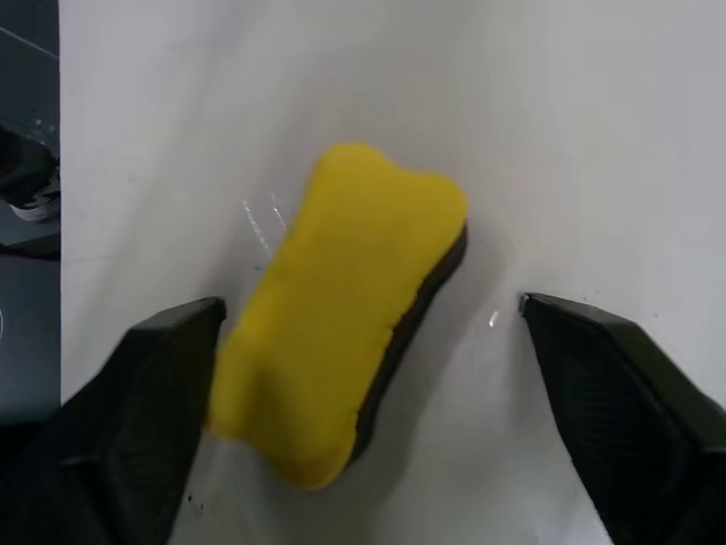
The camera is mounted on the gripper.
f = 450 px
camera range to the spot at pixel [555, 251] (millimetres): 106
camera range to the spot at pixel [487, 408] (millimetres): 100
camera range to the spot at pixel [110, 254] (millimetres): 130
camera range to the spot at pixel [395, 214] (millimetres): 93
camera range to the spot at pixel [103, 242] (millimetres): 131
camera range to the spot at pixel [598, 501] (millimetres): 73
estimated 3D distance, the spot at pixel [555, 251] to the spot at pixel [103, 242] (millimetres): 125
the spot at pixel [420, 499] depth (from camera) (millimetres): 97
